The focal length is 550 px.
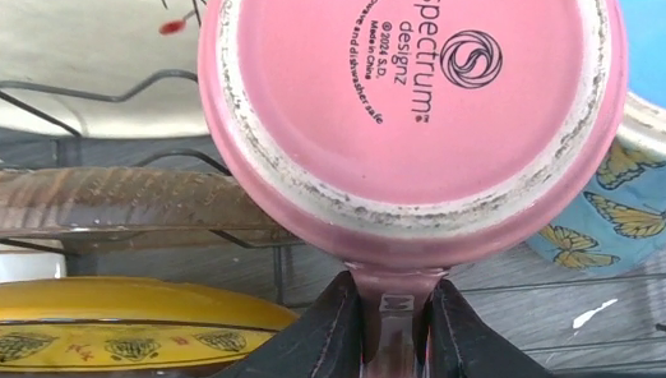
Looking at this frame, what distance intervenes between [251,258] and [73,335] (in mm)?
88

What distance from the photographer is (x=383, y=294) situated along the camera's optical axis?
0.12m

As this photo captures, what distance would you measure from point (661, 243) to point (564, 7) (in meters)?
0.13

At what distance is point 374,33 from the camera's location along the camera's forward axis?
0.11 metres

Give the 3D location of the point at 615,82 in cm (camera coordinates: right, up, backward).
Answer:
(5.4, 2.0, -10.0)

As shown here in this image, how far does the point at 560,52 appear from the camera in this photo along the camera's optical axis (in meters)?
0.10

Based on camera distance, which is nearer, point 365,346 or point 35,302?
point 365,346

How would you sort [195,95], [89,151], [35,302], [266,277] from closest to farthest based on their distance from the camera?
[35,302]
[195,95]
[266,277]
[89,151]

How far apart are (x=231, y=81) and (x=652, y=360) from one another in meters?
0.25

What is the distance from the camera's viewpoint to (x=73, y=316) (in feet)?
0.49

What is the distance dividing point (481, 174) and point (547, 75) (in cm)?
2.3

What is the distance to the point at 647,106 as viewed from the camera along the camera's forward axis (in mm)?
141

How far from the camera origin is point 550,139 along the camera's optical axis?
0.323 feet

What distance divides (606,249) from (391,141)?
0.14 metres

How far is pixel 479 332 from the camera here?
97 millimetres

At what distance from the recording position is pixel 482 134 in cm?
10.1

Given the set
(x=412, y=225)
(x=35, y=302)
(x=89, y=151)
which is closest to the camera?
(x=412, y=225)

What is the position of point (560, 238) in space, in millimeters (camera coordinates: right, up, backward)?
(90, -19, -208)

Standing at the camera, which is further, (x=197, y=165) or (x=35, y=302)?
(x=197, y=165)

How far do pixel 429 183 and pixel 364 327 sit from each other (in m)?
0.04

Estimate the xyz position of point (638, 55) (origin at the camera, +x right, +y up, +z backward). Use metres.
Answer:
(0.086, 0.038, -0.149)

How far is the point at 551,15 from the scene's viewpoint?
104 millimetres
